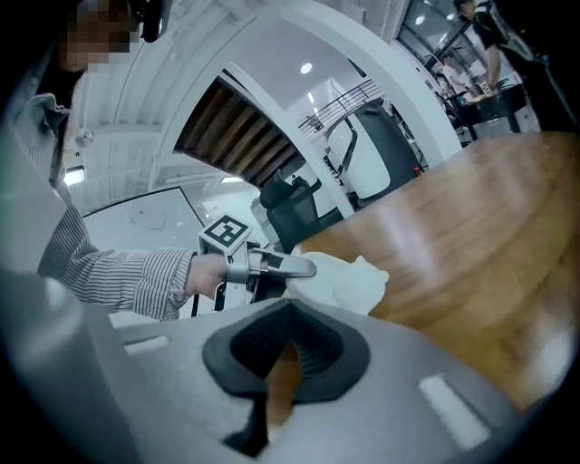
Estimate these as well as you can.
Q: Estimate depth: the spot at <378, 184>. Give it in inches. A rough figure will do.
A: 46
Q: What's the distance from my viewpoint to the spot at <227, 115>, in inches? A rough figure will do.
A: 62
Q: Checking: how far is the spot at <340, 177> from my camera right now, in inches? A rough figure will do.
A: 92
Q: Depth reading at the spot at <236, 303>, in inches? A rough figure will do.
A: 7
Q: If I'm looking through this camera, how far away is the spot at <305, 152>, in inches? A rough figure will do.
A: 43
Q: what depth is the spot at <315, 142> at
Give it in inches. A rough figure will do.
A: 216
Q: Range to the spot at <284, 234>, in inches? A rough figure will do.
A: 42
